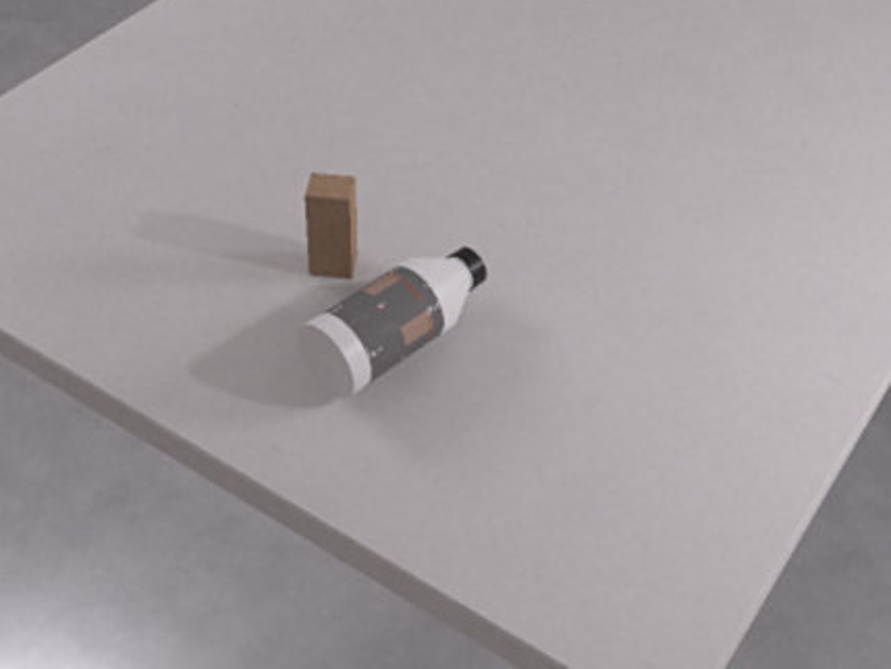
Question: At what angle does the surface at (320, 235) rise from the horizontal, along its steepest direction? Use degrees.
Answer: 90

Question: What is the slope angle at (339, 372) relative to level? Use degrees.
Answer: 89

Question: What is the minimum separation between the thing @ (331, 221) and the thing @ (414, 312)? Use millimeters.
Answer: 41

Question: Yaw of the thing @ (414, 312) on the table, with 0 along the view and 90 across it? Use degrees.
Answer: 44

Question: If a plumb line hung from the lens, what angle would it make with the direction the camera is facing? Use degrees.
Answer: 44

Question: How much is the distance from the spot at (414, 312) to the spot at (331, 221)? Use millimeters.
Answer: 102

